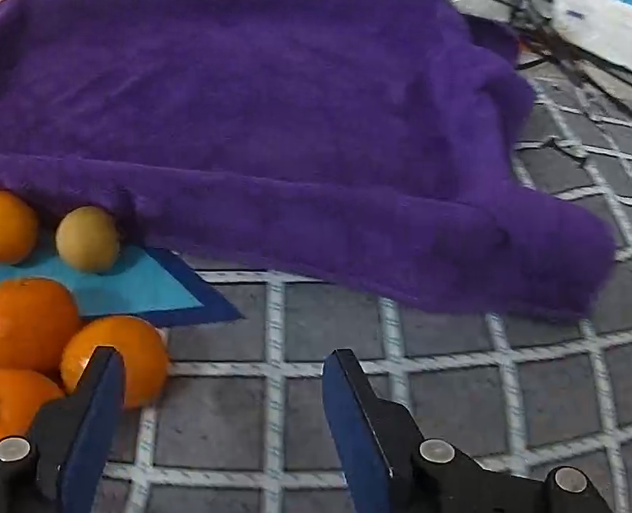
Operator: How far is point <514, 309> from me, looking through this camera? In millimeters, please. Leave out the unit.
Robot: 176
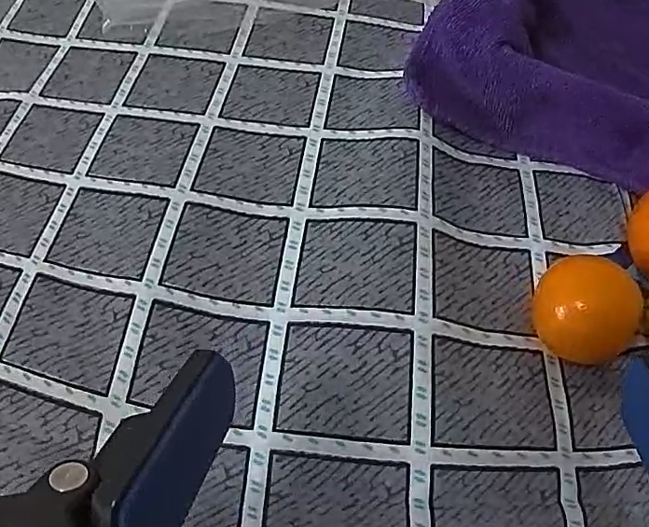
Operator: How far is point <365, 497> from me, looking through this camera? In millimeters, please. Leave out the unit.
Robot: 139
